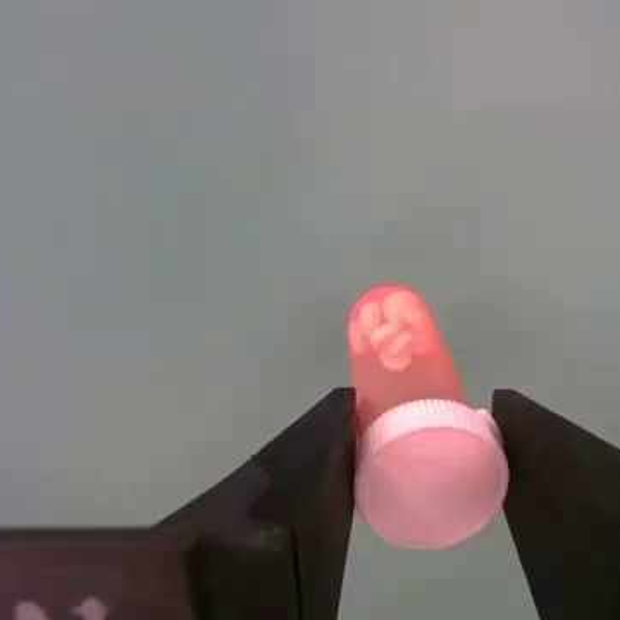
How far are the gripper fingertips from the small pink-capped medicine bottle at (433, 464)? Tell me briefly.
roughly 0.9 inches
